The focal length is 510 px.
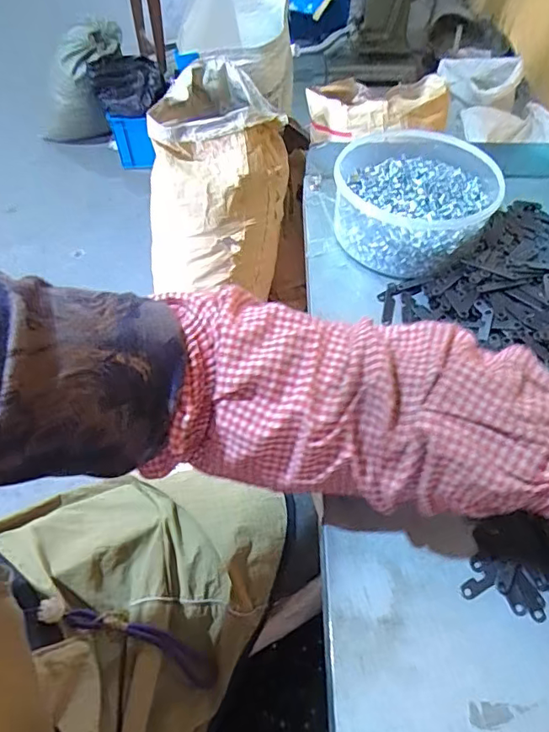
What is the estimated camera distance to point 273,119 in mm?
1175

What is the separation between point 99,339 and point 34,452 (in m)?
0.058

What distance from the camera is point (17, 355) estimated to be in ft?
0.698

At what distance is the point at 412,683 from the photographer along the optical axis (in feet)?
0.917

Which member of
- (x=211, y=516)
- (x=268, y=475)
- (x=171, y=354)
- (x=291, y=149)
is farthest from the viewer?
(x=291, y=149)

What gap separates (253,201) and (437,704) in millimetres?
1067

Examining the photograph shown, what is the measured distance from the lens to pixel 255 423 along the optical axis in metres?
0.277

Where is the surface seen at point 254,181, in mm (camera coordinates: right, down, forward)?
(-45, -417, 1158)

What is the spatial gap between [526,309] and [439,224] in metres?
0.102

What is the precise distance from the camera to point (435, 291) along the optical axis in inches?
17.83

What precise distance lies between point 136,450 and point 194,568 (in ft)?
0.850

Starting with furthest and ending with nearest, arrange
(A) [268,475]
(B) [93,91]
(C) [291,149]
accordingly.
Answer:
(B) [93,91] → (C) [291,149] → (A) [268,475]

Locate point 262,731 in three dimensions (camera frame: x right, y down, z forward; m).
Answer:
(-0.015, 0.449, 0.630)

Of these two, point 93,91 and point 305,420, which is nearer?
point 305,420

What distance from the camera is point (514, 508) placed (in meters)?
0.261

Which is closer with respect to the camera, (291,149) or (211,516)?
(211,516)

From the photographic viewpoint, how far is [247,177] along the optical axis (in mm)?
1140

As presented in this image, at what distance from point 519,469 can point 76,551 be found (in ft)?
1.242

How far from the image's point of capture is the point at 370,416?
0.273 meters

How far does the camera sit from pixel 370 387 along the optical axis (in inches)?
10.56

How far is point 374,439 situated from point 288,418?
48mm

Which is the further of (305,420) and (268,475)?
(268,475)

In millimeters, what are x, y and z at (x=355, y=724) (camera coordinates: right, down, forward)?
(42, 187, 267)
